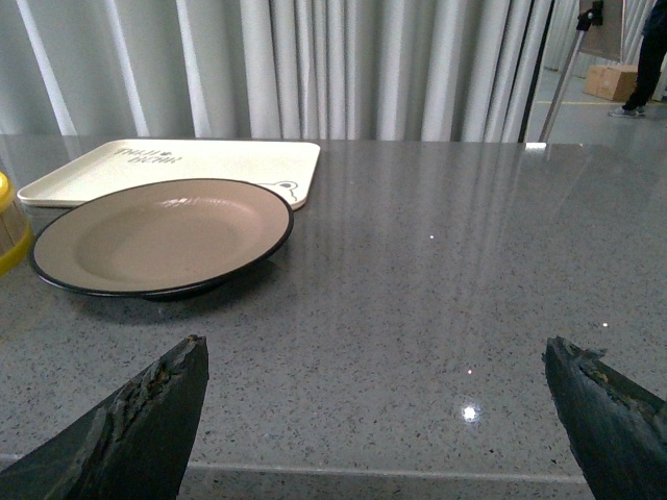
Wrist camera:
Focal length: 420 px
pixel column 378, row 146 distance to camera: 0.78 metres
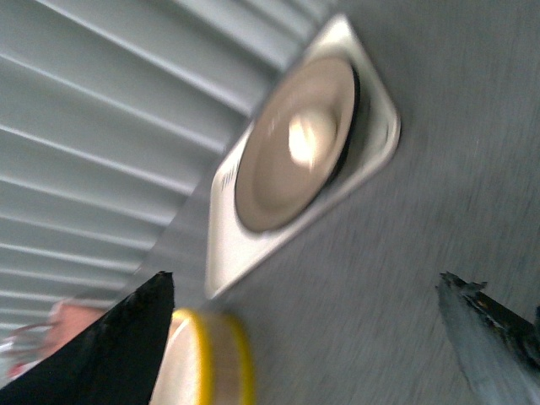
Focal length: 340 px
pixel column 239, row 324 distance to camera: 0.43 metres
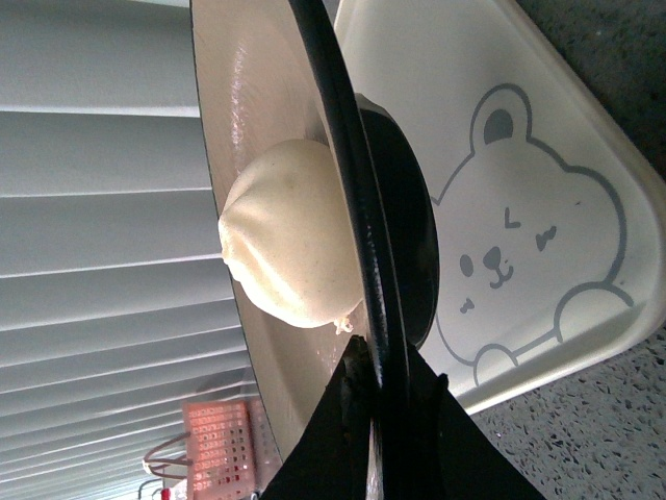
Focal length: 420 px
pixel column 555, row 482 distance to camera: 0.15 metres
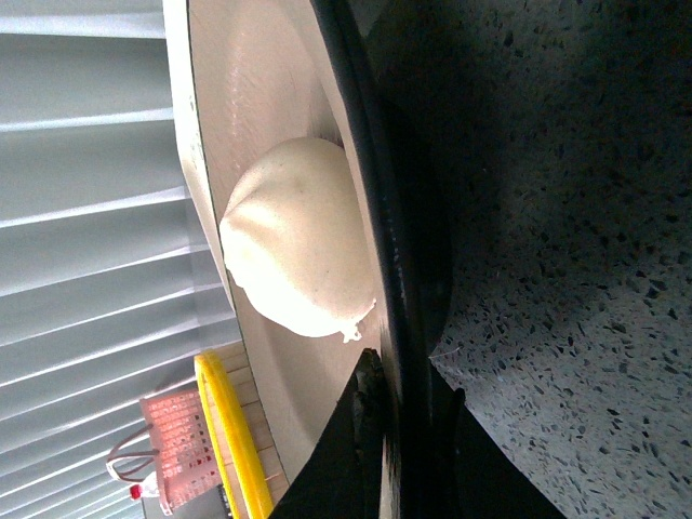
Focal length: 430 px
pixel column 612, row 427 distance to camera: 0.10 metres
